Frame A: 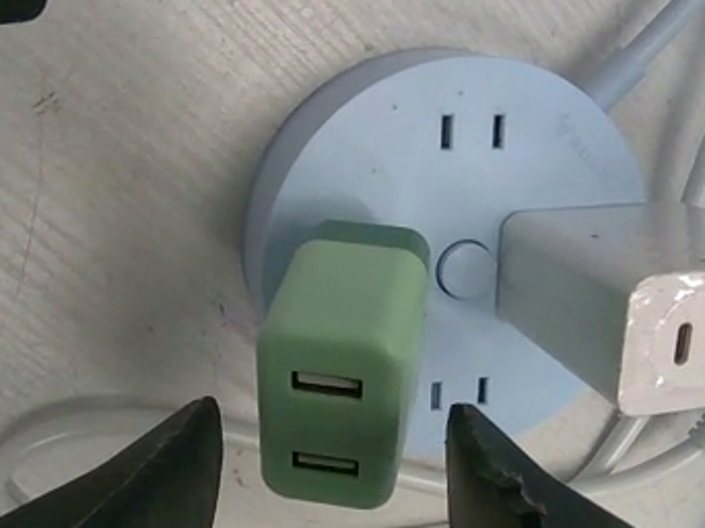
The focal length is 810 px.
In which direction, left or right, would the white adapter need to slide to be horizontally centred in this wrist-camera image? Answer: left
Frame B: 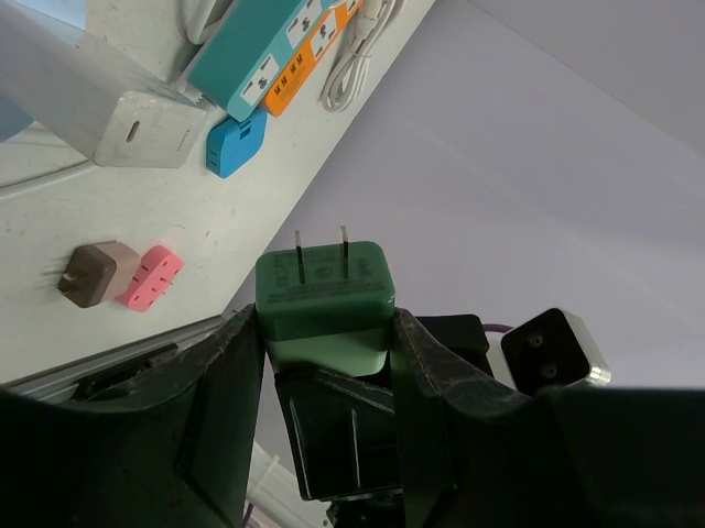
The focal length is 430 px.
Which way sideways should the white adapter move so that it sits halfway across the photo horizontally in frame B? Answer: right
